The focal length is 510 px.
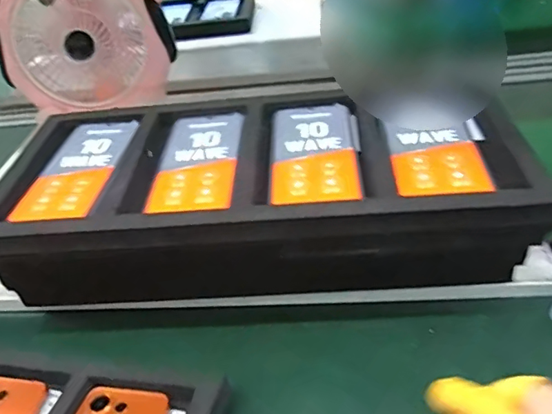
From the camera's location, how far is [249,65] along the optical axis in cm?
111.5

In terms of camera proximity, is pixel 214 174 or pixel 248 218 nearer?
pixel 248 218

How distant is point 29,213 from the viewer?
1.471 ft

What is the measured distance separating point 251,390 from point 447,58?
126.5 cm

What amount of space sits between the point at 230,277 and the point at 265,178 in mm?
102

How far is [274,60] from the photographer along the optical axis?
110.7 centimetres

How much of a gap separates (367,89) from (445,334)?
1.105 m

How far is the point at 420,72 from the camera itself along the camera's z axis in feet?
4.838

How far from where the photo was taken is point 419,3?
137.0 centimetres

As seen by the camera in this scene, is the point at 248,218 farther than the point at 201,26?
No

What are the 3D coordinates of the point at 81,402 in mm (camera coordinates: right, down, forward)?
(-162, 163, 419)

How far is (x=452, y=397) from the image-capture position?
0.880 feet

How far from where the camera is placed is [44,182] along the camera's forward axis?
48.9 centimetres

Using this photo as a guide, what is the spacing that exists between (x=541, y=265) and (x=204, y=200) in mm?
333

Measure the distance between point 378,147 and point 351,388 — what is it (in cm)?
21.7

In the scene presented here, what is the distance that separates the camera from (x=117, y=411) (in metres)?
0.412

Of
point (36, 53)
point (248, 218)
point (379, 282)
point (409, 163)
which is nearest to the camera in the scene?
point (248, 218)

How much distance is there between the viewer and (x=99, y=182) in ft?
1.577

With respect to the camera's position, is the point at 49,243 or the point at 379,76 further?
the point at 379,76

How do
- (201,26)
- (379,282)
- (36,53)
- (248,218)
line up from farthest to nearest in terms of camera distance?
(201,26)
(36,53)
(379,282)
(248,218)

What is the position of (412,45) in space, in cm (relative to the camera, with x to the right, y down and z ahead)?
(38.5, -45.6, 144.6)

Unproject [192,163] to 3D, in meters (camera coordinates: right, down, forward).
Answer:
(-0.081, -0.042, 0.490)

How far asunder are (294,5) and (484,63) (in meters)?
0.563
